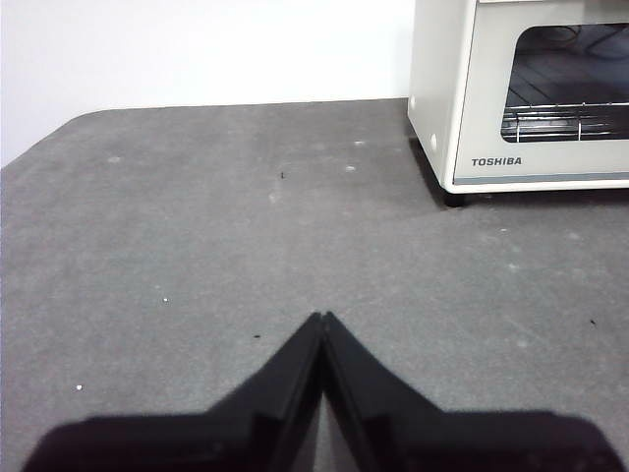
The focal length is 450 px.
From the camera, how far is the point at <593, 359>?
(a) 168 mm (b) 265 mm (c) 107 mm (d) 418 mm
b
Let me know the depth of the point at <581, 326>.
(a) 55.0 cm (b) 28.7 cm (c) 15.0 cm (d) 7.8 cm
b
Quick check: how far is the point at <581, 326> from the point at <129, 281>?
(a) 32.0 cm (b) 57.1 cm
a
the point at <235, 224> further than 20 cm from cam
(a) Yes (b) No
a
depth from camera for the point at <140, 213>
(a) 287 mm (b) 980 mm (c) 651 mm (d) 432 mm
d
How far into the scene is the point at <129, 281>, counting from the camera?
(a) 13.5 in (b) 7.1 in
a
